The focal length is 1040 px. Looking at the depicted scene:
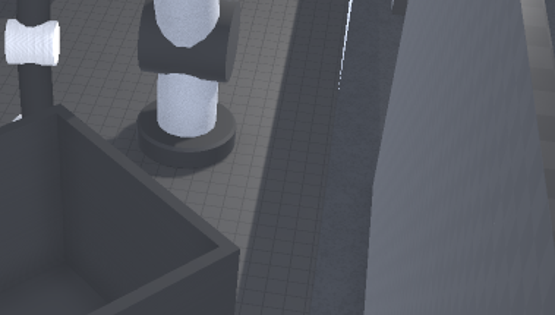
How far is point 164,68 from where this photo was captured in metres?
1.344

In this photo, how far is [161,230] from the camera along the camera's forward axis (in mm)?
1028

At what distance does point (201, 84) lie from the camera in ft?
4.494

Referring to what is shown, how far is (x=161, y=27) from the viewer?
1.306 metres

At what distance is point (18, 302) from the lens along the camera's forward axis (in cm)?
117.3

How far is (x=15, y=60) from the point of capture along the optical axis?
52.09 inches

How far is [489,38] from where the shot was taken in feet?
3.465

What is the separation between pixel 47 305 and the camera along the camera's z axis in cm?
117.4
